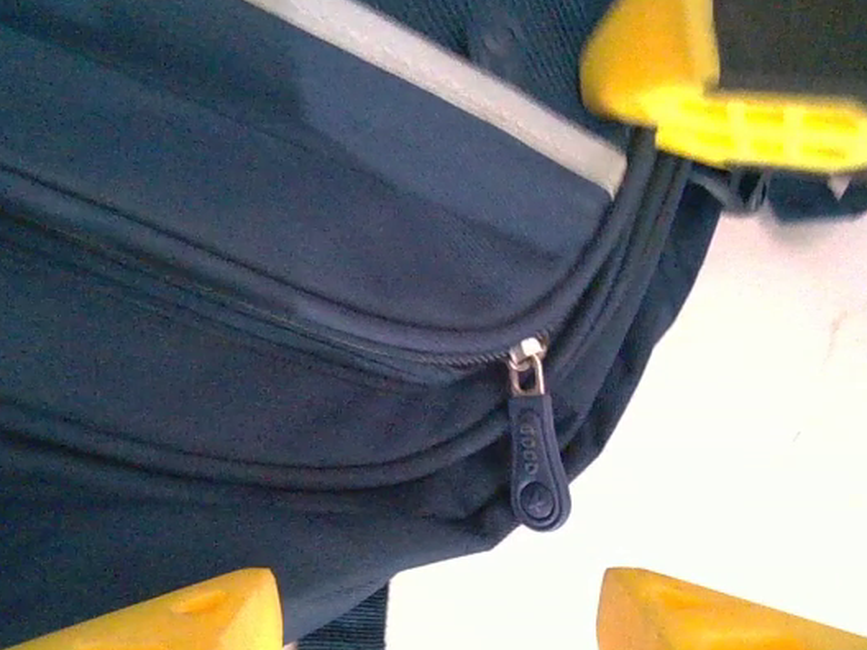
1. Shift the hand to face the bag at (x=243, y=227): how much over and up or down?
1.4 inches to the left and 1.7 inches up.
2. For alignment with the zipper at (x=539, y=494), is a rightward move of the end effector required?
Yes.
3. How far off is the zipper at (x=539, y=494) from whoever took this picture?
Roughly 5.5 inches.
4. how far forward along the tool axis is the bag at (x=243, y=227) relative to the finger tips
Roughly 1.7 inches.
